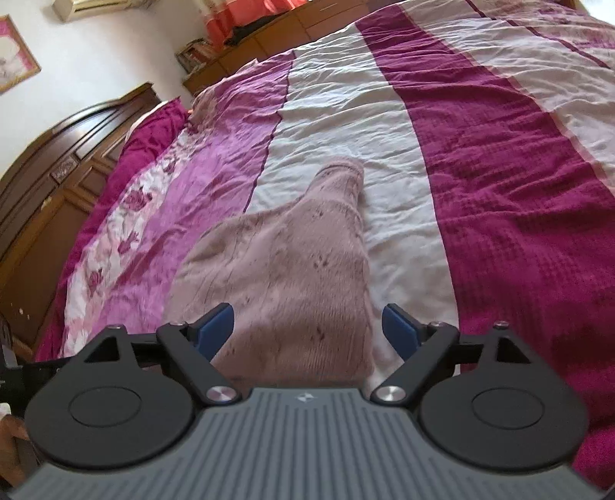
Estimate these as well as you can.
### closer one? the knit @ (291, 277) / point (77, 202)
the knit @ (291, 277)

